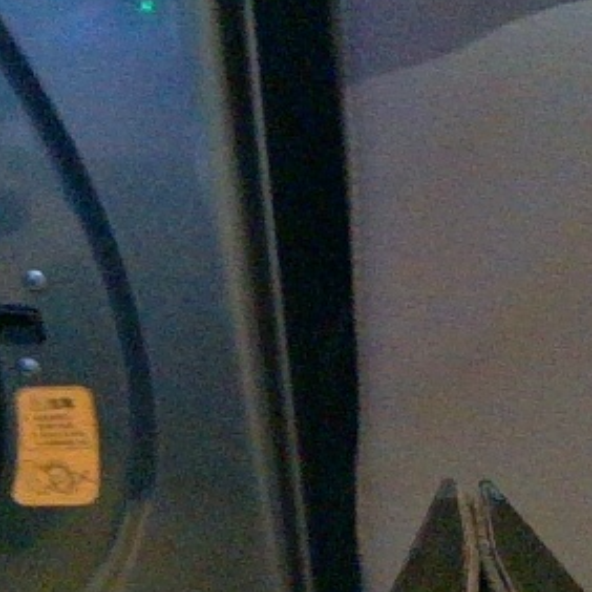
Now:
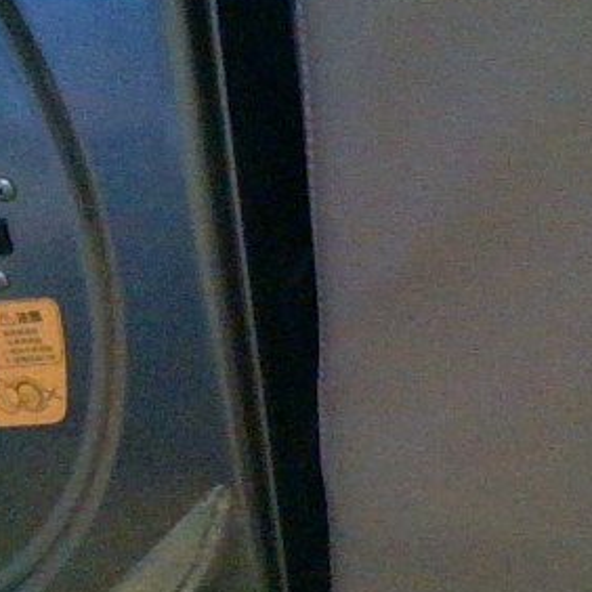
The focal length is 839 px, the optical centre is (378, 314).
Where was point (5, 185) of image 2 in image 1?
[37, 277]
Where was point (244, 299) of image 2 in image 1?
[284, 388]
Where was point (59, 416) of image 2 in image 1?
[91, 497]
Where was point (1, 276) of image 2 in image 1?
[32, 363]
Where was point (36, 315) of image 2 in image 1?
[68, 402]
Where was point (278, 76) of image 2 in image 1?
[323, 162]
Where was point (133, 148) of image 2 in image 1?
[173, 245]
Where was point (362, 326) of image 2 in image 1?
[405, 415]
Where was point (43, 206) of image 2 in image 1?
[78, 298]
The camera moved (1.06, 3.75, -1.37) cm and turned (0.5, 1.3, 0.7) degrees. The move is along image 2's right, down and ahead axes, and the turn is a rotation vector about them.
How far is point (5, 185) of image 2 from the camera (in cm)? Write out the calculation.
Same point in image 1: (37, 277)
Lens distortion: small
Corrected for the turn = (37, 277) rotated by (-0.5, -1.3, -0.7) degrees = (14, 288)
Shift in y = 288 - 185 = 103 px
Pixels from centre = 288 - 314 = -26 px
Depth = (focal length * move down - pixels from centre * move ahead) / shift = (839 * 3.75 - (-26) * (-1.37)) / 103 = (3146.25 - 35.62) / 103 = 3110.63 / 103 = 30.2 cm
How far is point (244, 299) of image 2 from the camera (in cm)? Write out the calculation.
Same point in image 1: (284, 388)
Lens distortion: small
Corrected for the turn = (284, 388) rotated by (-0.5, -1.3, -0.7) degrees = (266, 397)
Shift in y = 397 - 299 = 98 px
Pixels from centre = 397 - 314 = 83 px
Depth = (focal length * move down - pixels from centre * move ahead) / shift = (839 * 3.75 - 83 * (-1.37)) / 98 = (3146.25 - (-113.71)) / 98 = 3259.96 / 98 = 33.3 cm
